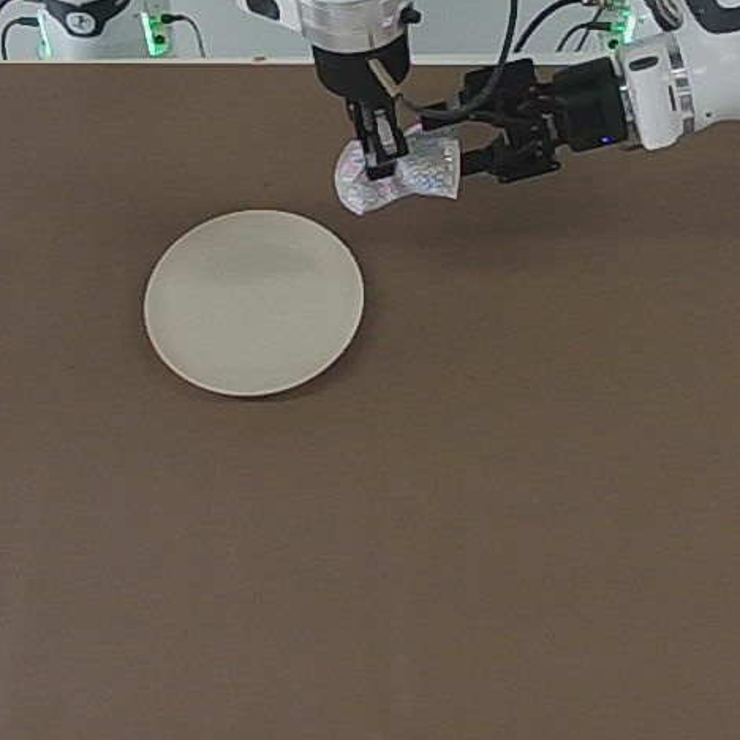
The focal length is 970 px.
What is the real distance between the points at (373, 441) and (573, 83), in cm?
39.2
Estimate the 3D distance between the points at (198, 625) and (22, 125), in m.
0.646
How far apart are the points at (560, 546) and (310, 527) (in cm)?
23.0
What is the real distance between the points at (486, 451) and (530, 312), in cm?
17.0
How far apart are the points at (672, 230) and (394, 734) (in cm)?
61.0
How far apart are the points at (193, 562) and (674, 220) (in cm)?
63.7
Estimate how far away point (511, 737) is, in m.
0.792
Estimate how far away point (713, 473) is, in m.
0.934
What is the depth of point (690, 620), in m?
0.852
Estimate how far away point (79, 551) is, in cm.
87.9
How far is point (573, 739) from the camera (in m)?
0.792
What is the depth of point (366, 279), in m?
1.035
